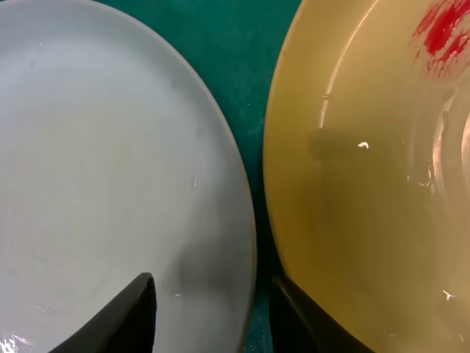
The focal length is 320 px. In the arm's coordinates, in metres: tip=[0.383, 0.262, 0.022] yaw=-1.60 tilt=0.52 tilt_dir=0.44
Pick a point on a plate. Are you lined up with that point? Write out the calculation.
Plate: pixel (75, 189)
Spot straight below the gripper: (224, 275)
Error right in the image: about -0.065 m
Error up in the image: about 0.030 m
Image right, in the arm's axes = (cos(yaw), sin(yaw)) = (cos(-1.60), sin(-1.60)) = (-0.029, -1.000)
Image up, in the arm's axes = (-sin(yaw), cos(yaw)) = (1.000, -0.029)
Move = error right * image right + error up * image up = -0.065 * (-0.029, -1.000) + 0.030 * (1.000, -0.029) = (0.032, 0.064) m
Goal = tip + move = (0.383, 0.262) + (0.032, 0.064) = (0.415, 0.326) m
Length of the move = sqrt(0.032^2 + 0.064^2) = 0.072 m
Lined up (within 0.02 m)? 0.072 >= 0.02, so no
